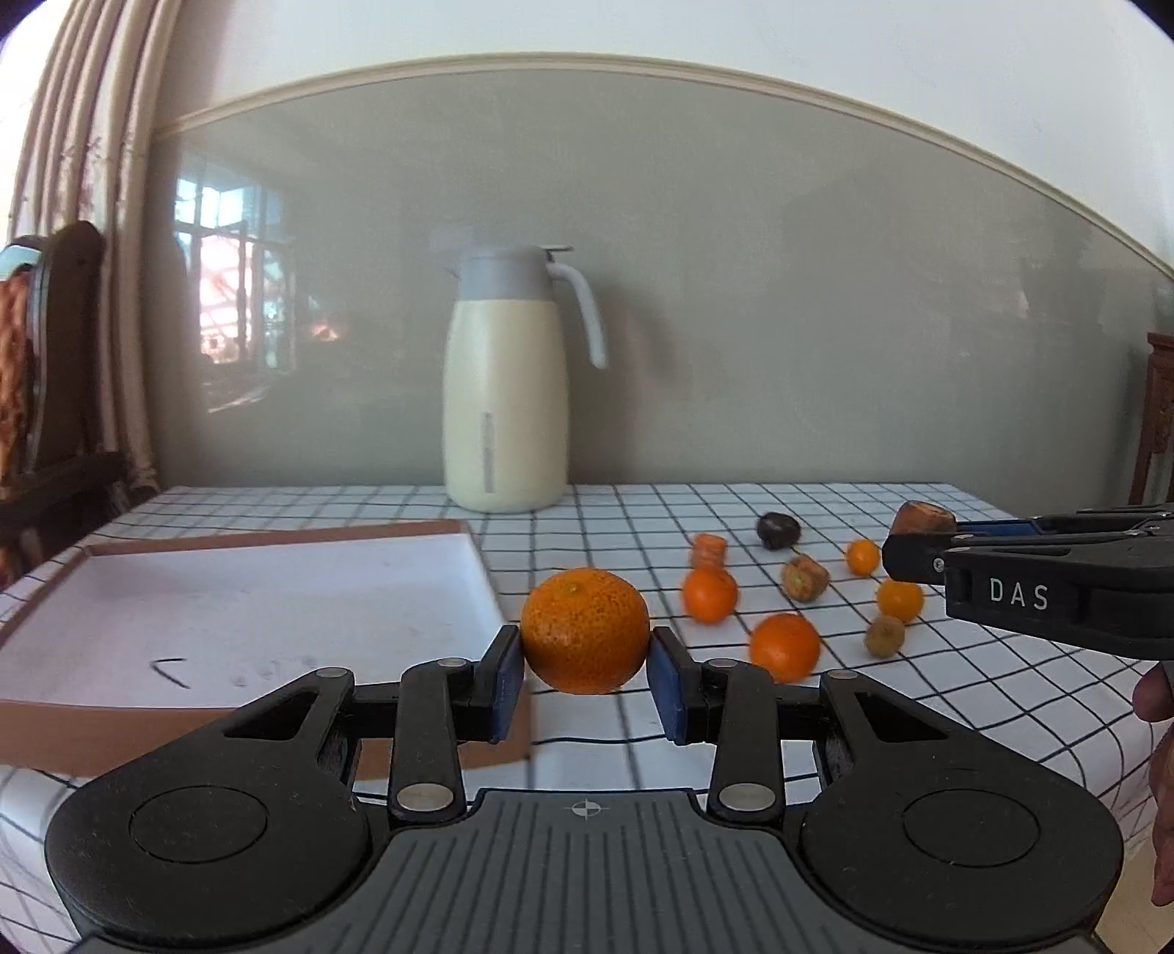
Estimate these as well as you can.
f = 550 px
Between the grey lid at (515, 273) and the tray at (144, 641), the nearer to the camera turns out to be the tray.
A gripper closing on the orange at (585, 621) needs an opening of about 1.4in.
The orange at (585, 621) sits 5.5in from the camera.
